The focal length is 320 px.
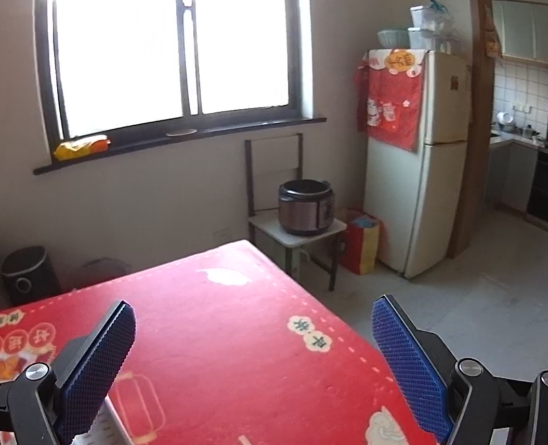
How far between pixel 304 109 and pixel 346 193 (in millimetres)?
630

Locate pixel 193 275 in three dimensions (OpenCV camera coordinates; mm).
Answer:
(-197, 132, 769)

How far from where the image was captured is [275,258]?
71.49 inches

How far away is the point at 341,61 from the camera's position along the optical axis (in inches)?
68.94

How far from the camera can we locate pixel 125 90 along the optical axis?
130.7cm

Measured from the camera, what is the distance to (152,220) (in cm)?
147.0

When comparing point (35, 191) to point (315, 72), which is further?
point (315, 72)

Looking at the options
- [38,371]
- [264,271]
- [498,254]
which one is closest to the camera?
[38,371]

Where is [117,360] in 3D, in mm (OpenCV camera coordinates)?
(-56, 50, 99)

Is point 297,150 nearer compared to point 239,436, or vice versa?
point 239,436

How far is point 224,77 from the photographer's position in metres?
1.568

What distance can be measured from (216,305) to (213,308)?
0.011 m

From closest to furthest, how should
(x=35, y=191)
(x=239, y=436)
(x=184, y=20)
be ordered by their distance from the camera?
(x=239, y=436), (x=35, y=191), (x=184, y=20)

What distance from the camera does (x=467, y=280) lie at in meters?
1.835

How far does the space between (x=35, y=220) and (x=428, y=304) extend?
6.823ft

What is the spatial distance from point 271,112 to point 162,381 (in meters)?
1.602

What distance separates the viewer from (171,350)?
1.797 ft

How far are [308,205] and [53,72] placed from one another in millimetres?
1330

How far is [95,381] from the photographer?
81 mm

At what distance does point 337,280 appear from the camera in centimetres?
194.1

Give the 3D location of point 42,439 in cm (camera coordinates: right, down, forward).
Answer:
(-5.1, 4.9, 4.5)

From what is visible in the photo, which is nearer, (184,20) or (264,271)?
(264,271)

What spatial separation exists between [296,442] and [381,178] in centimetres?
171.7
